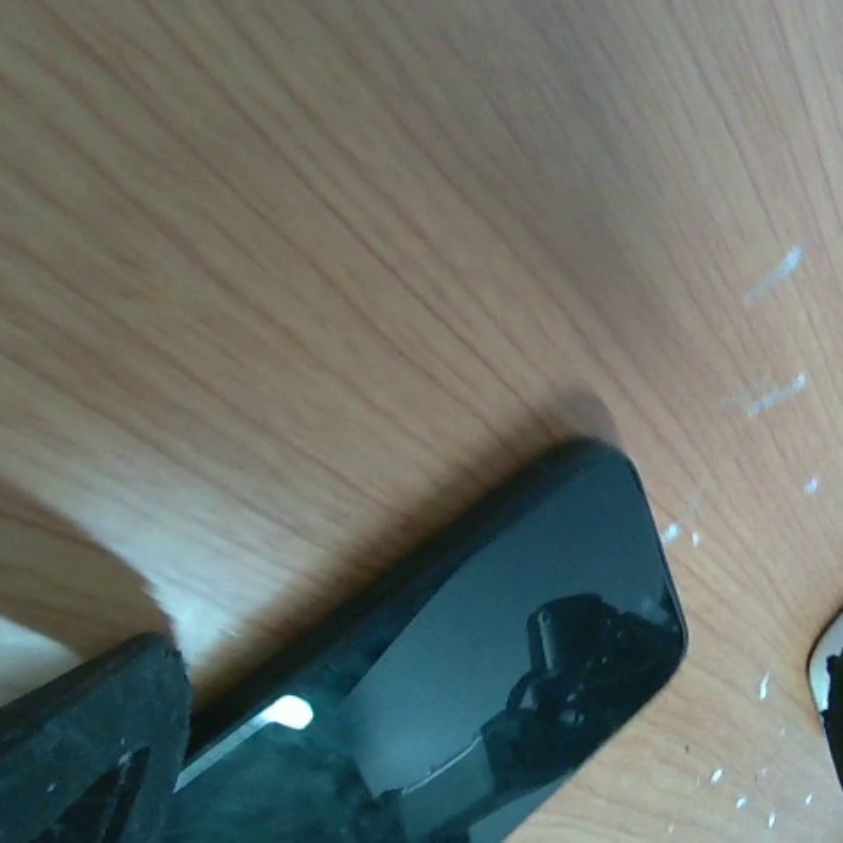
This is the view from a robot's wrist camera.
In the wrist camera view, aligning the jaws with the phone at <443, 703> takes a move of 0.4 inches to the left and 0.8 inches down.
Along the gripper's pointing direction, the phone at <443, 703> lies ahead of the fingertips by 0.6 inches.
